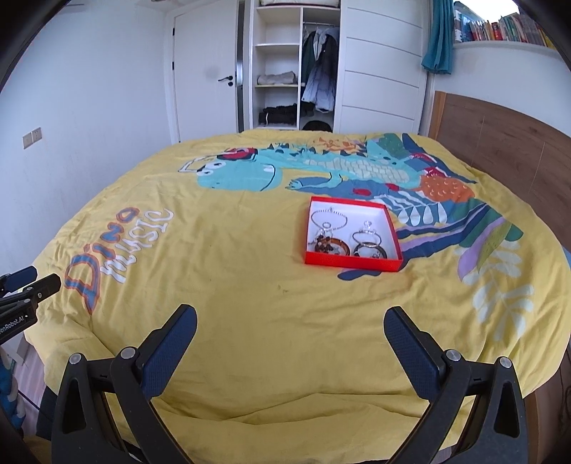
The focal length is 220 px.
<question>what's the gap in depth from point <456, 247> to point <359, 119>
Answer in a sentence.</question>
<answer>The offset in depth of point <359, 119> relative to point <456, 247> is 1013mm.</answer>
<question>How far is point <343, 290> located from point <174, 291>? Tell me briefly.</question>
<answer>Straight-line distance, point <343, 290> to point <174, 291>: 318mm.</answer>
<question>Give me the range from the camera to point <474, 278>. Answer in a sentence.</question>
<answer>In camera coordinates, point <474, 278> has a depth of 379mm.</answer>
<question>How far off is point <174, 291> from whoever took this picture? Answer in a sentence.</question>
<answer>Relative to the camera, point <174, 291> sits at a depth of 371mm.</answer>
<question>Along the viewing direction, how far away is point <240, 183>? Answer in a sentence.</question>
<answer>From where the picture was taken, point <240, 183> is about 712mm away.</answer>
